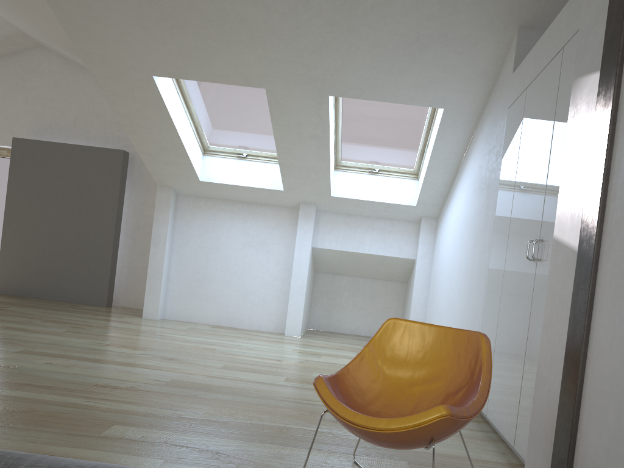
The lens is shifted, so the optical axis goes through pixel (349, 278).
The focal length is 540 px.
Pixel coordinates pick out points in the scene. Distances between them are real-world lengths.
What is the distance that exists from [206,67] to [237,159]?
195 centimetres

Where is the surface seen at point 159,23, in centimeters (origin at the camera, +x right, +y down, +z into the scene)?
(-153, -206, 436)

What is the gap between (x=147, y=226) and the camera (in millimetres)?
7976

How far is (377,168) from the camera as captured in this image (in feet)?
21.7

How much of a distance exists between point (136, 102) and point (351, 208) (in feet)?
9.06

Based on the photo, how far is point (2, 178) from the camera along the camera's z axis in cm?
823

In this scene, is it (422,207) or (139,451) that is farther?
(422,207)

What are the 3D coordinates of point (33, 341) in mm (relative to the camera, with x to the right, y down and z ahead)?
(-2702, 535, 4620)

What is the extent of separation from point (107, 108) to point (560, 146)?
7209mm

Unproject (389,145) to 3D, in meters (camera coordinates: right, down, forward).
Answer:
(0.45, -1.53, 6.19)

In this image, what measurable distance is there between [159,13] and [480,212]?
302 centimetres

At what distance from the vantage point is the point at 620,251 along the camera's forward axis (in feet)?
5.44

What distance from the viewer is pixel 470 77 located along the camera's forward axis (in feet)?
14.8

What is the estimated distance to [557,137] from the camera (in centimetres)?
282

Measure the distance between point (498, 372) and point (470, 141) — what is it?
275 centimetres

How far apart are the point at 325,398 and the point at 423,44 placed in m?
3.21

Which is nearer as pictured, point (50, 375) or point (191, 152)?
point (50, 375)

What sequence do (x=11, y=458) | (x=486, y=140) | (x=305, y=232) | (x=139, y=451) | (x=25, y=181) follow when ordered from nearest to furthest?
(x=11, y=458) < (x=139, y=451) < (x=486, y=140) < (x=305, y=232) < (x=25, y=181)

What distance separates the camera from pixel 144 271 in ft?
26.2

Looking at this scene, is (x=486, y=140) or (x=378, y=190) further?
(x=378, y=190)

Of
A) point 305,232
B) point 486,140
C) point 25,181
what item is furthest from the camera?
point 25,181

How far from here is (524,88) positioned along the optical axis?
11.8ft

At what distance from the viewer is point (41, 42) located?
7598 millimetres
